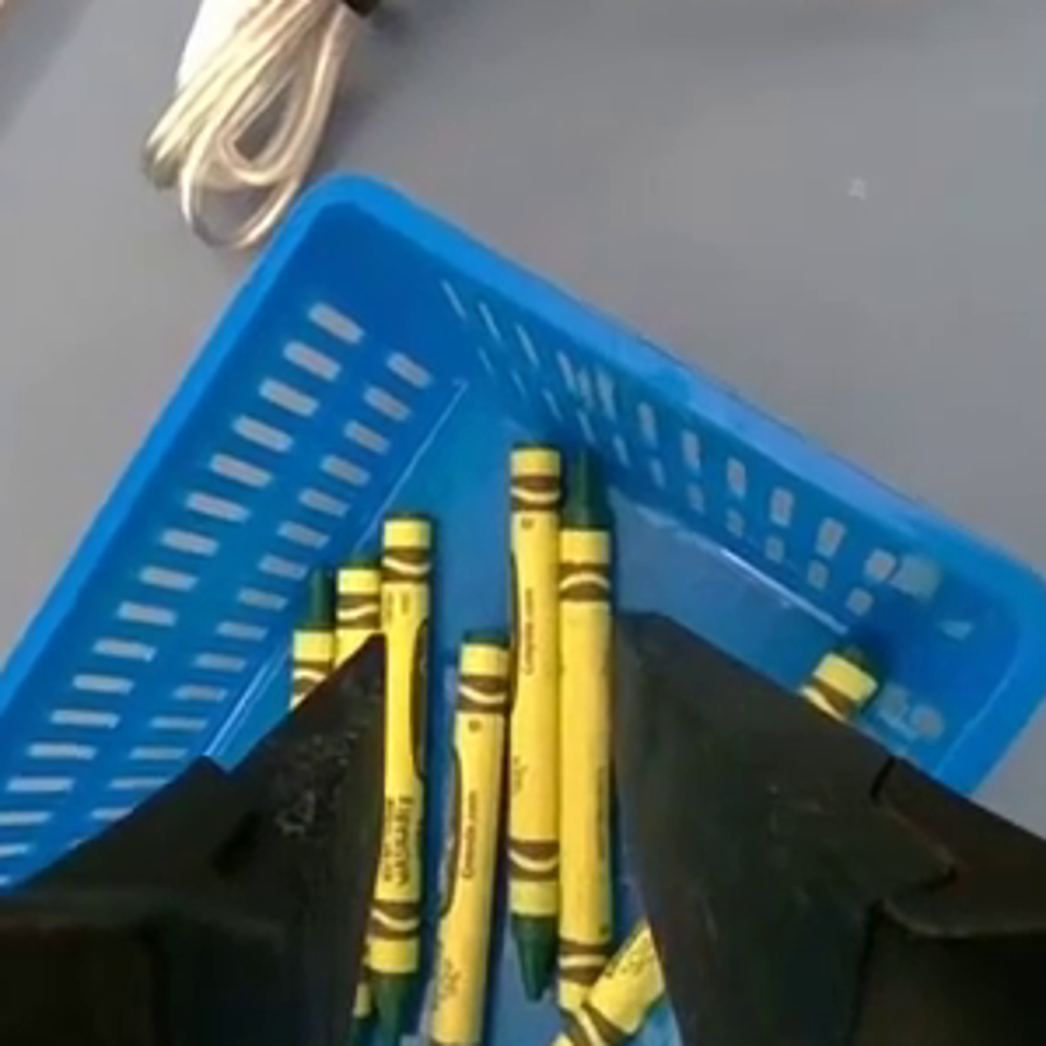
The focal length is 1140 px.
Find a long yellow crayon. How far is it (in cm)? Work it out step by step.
Position in the image: (533, 841)
Opposite edges: (532, 998), (536, 446)
Size in the image = √((536 − 532)² + (998 − 446)²) = 552 px
True size ≈ 9.1 cm
Depth = focal length × true size / size in the image = 1140 × 9.1 / 552 = 18.8 cm
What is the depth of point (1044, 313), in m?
0.175
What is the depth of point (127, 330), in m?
0.240
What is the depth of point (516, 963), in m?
0.188
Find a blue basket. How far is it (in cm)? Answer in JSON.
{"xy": [400, 355], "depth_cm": 19.1}
